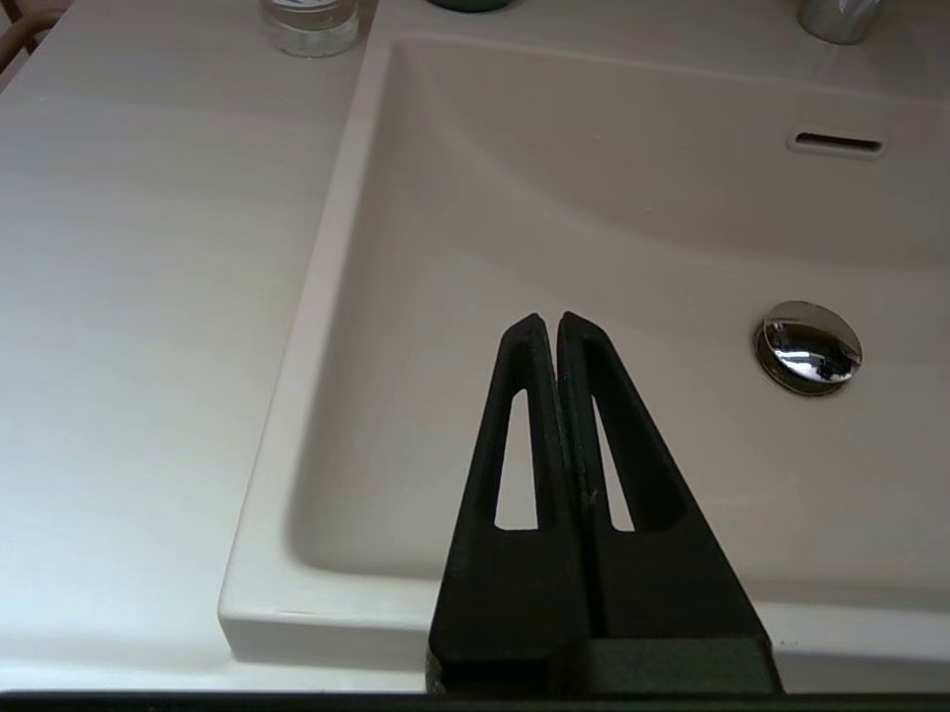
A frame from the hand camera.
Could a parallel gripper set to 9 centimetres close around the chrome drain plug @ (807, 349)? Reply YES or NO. YES
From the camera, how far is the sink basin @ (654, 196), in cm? 44.7
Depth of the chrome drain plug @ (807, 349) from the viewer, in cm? 42.7
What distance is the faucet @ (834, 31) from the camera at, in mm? 423
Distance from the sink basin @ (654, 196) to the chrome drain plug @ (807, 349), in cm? 14.7
